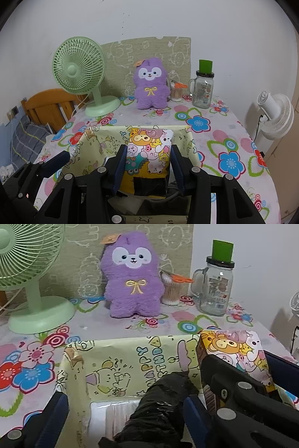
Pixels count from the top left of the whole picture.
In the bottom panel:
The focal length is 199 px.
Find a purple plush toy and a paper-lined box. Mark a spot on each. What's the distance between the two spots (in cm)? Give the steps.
Purple plush toy: pixel (130, 278), depth ~ 41.7 cm
Paper-lined box: pixel (74, 408), depth ~ 16.4 cm
Offset in the image plane ~ 20.5 cm
Depth offset = 41.7 - 16.4 = 25.3 cm
Straight-line distance = sqrt(offset in the image plane**2 + depth offset**2) = sqrt(20.5**2 + 25.3**2) = 32.6 cm
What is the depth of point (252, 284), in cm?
57.3
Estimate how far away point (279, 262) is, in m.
0.525
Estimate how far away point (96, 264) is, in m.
0.509
